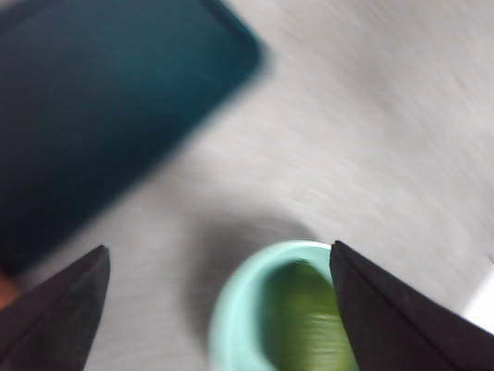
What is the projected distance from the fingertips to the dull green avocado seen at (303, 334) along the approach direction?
about 0.093 m
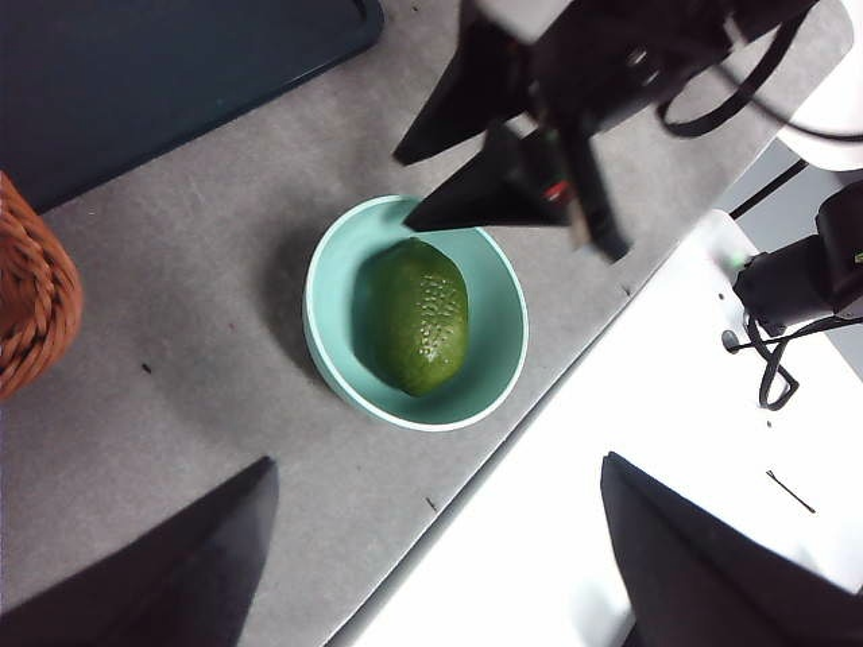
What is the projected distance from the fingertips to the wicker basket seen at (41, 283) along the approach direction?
about 0.105 m
